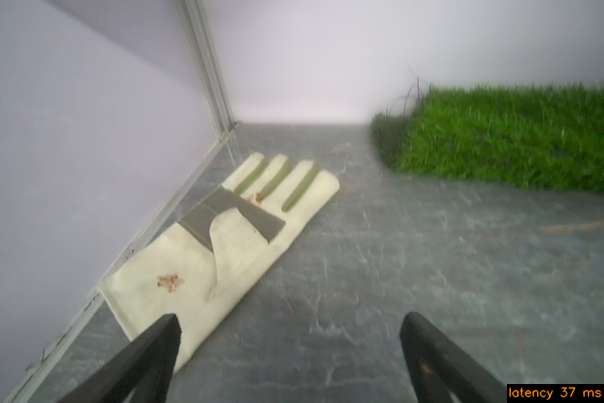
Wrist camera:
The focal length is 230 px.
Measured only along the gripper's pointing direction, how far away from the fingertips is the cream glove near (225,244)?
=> around 5.2 in
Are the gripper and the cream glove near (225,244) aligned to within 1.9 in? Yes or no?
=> no
